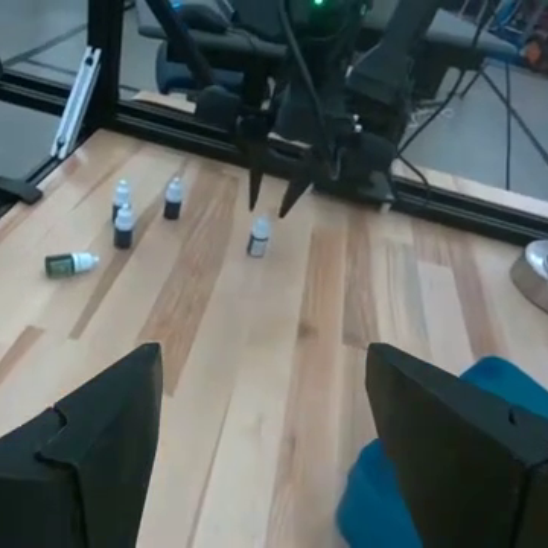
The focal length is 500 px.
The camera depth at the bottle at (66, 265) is 453 mm.
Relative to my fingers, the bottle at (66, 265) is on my left.
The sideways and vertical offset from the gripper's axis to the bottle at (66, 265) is 150 mm to the left and 94 mm down.
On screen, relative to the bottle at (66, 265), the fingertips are lower.
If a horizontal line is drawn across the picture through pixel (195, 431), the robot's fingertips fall above it.
